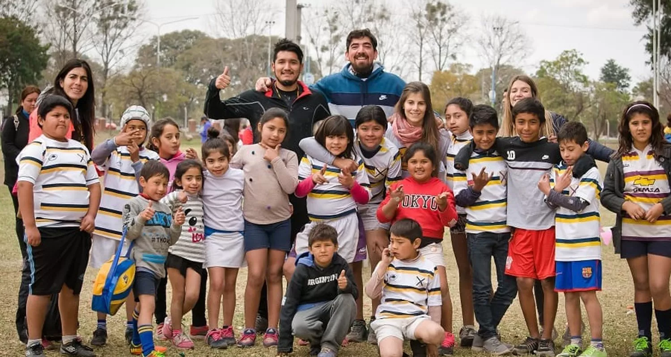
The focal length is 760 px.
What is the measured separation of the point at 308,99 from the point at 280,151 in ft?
1.77

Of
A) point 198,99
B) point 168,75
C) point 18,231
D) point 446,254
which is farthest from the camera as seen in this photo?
point 198,99

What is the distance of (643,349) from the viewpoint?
5.19 m

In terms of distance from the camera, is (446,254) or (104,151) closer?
(104,151)

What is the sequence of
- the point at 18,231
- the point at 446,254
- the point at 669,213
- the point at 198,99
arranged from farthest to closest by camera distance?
1. the point at 198,99
2. the point at 446,254
3. the point at 18,231
4. the point at 669,213

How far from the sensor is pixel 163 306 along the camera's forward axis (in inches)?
236

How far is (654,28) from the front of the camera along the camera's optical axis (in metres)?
28.9

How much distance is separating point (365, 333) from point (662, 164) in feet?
7.89

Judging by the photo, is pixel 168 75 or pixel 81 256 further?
pixel 168 75

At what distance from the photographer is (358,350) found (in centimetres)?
538

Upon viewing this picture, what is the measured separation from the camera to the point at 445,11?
41094 millimetres

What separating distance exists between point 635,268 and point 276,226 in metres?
2.52

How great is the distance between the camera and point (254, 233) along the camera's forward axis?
554 cm

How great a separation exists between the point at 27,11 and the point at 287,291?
2888cm

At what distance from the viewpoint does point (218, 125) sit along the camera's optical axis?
699 inches

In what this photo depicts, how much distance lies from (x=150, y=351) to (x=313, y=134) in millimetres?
2084

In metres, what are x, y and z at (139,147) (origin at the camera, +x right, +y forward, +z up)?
(-1.43, 5.57, 0.23)

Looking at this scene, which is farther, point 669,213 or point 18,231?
point 18,231

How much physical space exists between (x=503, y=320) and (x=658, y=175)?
7.07 feet

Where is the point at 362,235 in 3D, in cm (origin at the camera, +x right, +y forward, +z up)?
(20, 568, -43)

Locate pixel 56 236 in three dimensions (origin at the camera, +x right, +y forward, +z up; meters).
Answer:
(-1.79, 4.90, -0.38)

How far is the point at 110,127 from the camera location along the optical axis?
1665 inches

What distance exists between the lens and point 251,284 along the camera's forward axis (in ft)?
18.1
